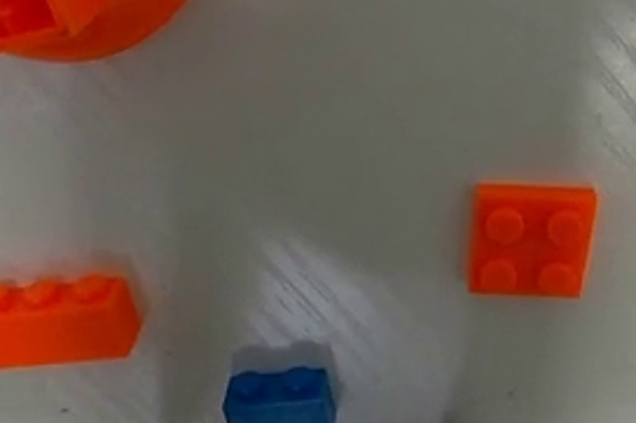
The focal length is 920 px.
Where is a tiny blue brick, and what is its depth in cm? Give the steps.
Pixel: (272, 412)
Opposite edges: (225, 413), (333, 405)
Size in pixels = √((333 - 225)² + (413 - 405)²) = 108 px
Real size ≈ 1.7 cm
Distance from the camera = focal length × real size / size in pixels = 920 × 1.7 / 108 = 14.5 cm
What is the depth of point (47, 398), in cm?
15.4
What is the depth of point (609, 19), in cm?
11.0
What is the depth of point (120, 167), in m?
0.128
